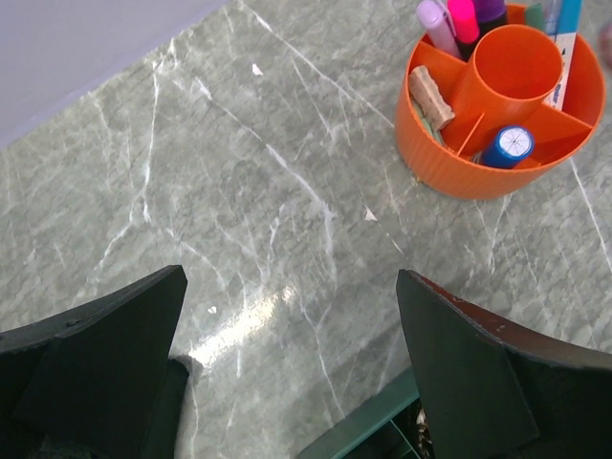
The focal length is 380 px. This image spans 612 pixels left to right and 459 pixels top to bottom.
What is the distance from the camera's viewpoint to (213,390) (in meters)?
0.346

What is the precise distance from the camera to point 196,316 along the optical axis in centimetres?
35.8

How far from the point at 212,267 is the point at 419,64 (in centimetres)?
26.4

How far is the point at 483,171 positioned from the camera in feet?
0.915

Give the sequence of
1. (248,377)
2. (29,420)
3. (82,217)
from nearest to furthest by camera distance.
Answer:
(29,420) < (248,377) < (82,217)

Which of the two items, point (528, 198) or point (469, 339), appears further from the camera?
point (528, 198)

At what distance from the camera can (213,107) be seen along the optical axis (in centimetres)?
39.5

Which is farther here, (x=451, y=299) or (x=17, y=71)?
(x=17, y=71)

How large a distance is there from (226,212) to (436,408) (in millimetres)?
302

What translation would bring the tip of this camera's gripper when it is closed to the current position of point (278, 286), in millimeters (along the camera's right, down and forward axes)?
(-19, 35, 211)

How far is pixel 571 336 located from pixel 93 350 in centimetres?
40.0

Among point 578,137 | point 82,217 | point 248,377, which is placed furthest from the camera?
point 82,217

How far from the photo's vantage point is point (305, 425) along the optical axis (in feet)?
1.110

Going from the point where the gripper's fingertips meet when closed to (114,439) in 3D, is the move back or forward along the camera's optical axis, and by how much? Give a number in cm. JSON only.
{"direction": "back", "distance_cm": 5.3}

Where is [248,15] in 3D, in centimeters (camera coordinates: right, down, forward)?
(-6.3, -24.0, 41.2)

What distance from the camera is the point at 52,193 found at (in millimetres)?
383

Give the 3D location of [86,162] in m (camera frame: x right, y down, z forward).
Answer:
(-0.228, -0.073, 0.388)

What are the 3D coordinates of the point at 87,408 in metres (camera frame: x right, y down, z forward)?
(-0.049, 0.040, 0.083)

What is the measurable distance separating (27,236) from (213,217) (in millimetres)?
192

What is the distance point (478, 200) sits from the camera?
369 mm

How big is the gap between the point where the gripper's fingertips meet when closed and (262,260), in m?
0.219

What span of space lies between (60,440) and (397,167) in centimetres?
35.0

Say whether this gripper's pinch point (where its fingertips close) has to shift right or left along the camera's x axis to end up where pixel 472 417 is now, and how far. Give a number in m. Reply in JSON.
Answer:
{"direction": "right", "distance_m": 0.043}

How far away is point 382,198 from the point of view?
0.372 m

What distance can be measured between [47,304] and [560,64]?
48.5cm

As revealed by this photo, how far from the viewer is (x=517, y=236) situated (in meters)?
0.362
